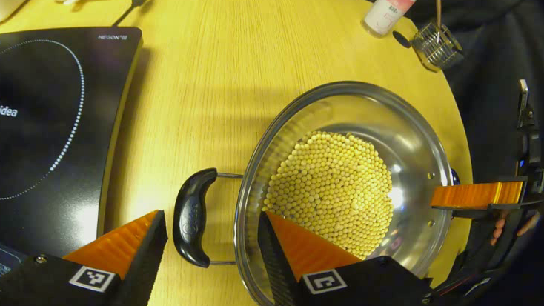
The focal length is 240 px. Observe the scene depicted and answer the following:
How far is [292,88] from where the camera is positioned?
0.280 m

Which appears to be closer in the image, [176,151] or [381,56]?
[176,151]

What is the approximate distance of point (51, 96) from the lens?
138mm

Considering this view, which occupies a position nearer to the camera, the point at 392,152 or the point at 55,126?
the point at 55,126

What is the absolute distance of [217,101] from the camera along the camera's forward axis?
0.244 meters

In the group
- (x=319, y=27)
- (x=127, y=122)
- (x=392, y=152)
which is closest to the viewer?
(x=127, y=122)

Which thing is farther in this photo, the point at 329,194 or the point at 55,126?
the point at 329,194

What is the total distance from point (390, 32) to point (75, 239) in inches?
24.70

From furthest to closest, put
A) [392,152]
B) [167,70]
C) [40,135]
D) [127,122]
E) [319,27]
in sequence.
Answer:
1. [319,27]
2. [392,152]
3. [167,70]
4. [127,122]
5. [40,135]

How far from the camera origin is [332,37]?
33.7 centimetres

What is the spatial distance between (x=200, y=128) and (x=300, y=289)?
0.640ft

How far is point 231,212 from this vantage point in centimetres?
21.9

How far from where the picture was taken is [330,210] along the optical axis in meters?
0.239

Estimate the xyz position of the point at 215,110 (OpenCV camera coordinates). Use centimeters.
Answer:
(-5.9, -5.1, 24.0)

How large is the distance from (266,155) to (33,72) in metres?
0.250

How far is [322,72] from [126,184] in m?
0.285

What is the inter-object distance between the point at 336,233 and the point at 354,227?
2.6 cm

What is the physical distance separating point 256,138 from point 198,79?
0.099 metres

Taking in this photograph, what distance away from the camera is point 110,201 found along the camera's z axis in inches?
7.11

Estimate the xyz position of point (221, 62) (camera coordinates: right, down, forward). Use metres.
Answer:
(-0.058, -0.122, 0.259)

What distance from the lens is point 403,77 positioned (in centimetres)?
37.2

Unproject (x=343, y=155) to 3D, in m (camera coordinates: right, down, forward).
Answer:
(0.081, 0.006, 0.258)

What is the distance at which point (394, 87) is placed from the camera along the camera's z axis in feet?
1.151
